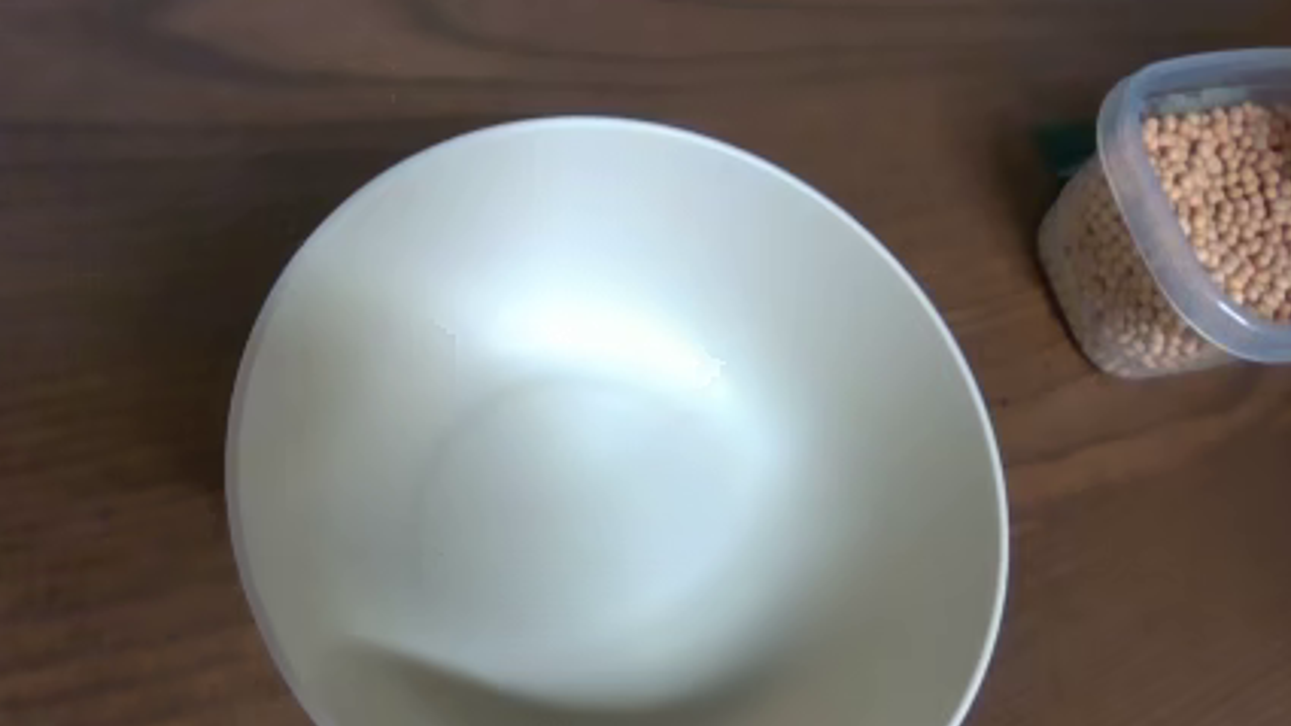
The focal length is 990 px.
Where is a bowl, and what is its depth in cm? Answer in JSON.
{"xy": [615, 472], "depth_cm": 27.4}
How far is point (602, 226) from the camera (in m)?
0.243
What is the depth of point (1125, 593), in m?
0.369
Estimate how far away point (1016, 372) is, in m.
0.383
